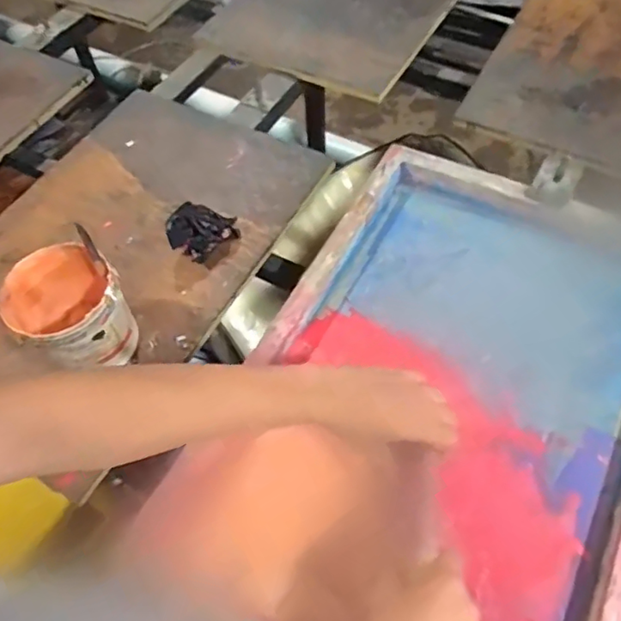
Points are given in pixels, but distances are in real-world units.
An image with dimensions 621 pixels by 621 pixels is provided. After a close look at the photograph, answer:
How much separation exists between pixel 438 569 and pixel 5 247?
0.725 m

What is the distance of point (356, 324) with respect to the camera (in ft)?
2.399

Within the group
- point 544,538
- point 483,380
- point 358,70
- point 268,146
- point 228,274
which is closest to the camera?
point 544,538

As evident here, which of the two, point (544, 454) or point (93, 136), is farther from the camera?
point (93, 136)

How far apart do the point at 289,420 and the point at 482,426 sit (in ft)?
0.899

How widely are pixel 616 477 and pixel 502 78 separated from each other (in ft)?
2.257

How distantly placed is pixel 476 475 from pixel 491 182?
0.427m

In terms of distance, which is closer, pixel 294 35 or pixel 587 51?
pixel 587 51

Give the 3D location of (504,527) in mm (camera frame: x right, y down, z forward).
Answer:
(203, 227, 593)

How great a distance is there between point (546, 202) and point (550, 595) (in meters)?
0.504

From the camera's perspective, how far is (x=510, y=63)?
1.000 metres

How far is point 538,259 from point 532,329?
0.357 ft

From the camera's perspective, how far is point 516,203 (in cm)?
80.5

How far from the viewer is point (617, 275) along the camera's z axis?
0.739 meters

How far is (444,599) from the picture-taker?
44.2cm

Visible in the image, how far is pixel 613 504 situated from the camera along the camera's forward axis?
0.589m

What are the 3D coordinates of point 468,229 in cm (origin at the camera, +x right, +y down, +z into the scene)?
(22.3, -11.4, 80.1)

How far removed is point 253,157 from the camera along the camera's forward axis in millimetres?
888

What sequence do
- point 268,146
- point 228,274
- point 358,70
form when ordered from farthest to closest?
point 358,70
point 268,146
point 228,274

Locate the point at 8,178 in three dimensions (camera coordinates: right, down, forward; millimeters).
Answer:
(-971, -425, 1811)

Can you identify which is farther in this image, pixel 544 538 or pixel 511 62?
pixel 511 62

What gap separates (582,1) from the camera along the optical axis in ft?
3.560

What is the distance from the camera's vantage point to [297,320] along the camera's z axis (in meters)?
0.699
